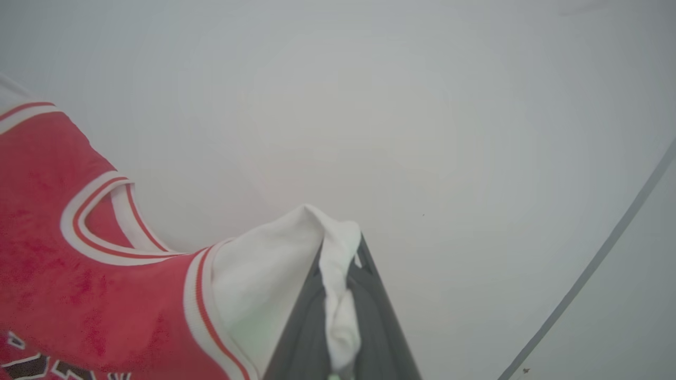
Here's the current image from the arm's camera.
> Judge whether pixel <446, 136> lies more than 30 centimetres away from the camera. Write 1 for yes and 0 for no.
1
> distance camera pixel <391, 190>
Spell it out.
Thirty-nine centimetres
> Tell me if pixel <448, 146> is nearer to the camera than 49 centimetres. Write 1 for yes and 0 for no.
1
